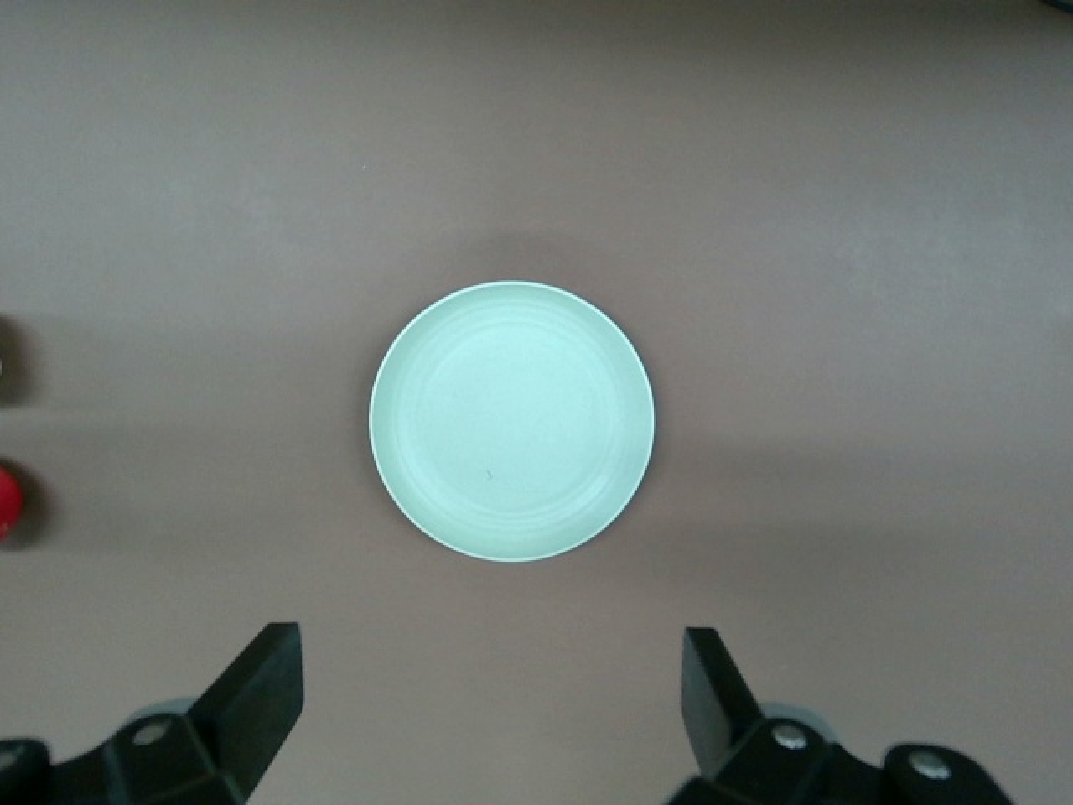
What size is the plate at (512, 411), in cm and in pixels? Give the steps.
True size ≈ 22.4 cm
Opposite edges: (369, 421), (653, 421)
Size in the image = 653 − 369 = 284 px
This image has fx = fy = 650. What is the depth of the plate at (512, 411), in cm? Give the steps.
Distance = focal length × true size / size in the image = 650 × 22.4 / 284 = 51.3 cm
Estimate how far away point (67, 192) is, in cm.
50.5
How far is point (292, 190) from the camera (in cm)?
50.9
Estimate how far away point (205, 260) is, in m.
0.514
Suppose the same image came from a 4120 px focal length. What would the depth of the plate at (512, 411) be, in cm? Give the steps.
Distance = focal length × true size / size in the image = 4120 × 22.4 / 284 = 325.0 cm
